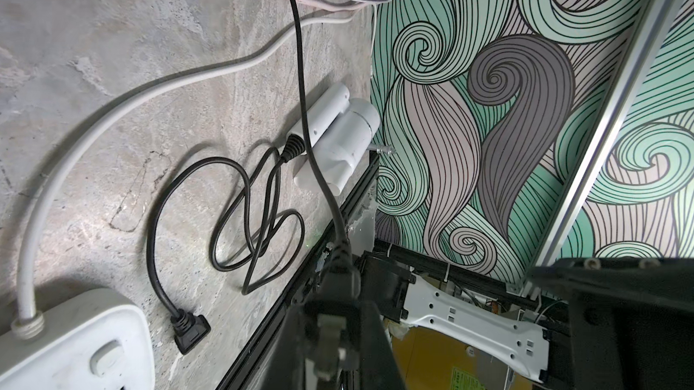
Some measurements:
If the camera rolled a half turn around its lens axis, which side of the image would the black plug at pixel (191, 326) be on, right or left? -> right
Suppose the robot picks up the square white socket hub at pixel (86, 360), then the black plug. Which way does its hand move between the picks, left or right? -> right
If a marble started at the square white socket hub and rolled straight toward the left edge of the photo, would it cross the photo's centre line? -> no
